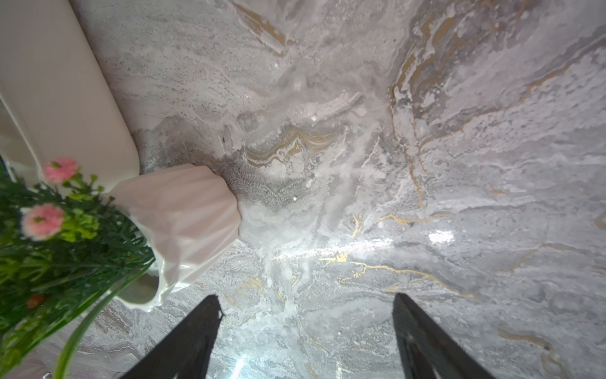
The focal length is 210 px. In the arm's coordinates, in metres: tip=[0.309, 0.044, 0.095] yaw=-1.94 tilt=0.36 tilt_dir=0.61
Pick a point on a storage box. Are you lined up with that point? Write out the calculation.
Storage box: pixel (66, 98)
Where the gripper would land: (336, 224)
Offset right in the picture ≈ -0.213 m
Offset up in the picture ≈ 0.091 m
Picture right, in the arm's axes = (cos(yaw), sin(yaw)) = (cos(-1.94), sin(-1.94)) = (-0.361, -0.933)
Picture up, in the arm's axes = (-sin(yaw), cos(yaw)) = (0.933, -0.361)
Move = offset right · picture right + offset up · picture up = -0.213 · (-0.361, -0.933) + 0.091 · (0.933, -0.361) = (0.162, 0.166) m
Target = tip + move = (0.309, 0.044) + (0.162, 0.166) = (0.471, 0.210) m
Distance to move = √(0.162² + 0.166²) = 0.232 m
Lined up (within 0.02 m)? 0.232 ≥ 0.02, so no
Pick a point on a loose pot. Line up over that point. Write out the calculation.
Loose pot: pixel (183, 223)
Where the gripper would land: (336, 224)
Offset right in the picture ≈ -0.098 m
Offset up in the picture ≈ 0.012 m
Picture right, in the arm's axes = (cos(yaw), sin(yaw)) = (cos(-1.94), sin(-1.94)) = (-0.361, -0.933)
Picture up, in the arm's axes = (-sin(yaw), cos(yaw)) = (0.933, -0.361)
Move = offset right · picture right + offset up · picture up = -0.098 · (-0.361, -0.933) + 0.012 · (0.933, -0.361) = (0.047, 0.087) m
Target = tip + move = (0.309, 0.044) + (0.047, 0.087) = (0.356, 0.131) m
Distance to move = √(0.047² + 0.087²) = 0.099 m
Lined up to begin with (within 0.02 m)? 0.099 ≥ 0.02, so no
